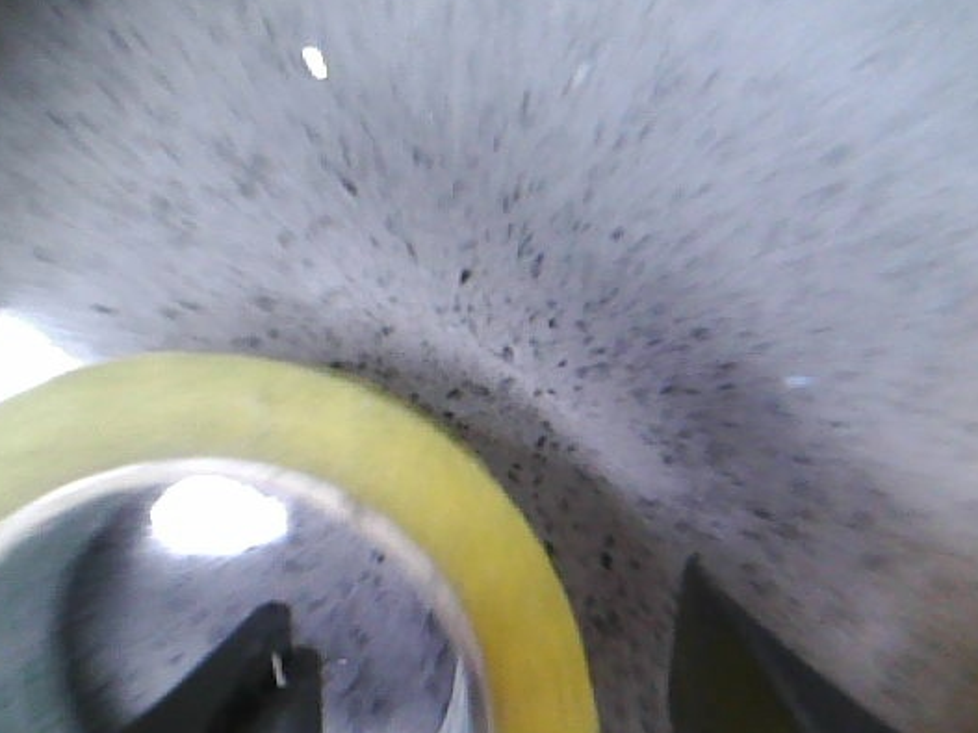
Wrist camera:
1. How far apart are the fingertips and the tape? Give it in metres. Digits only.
0.055
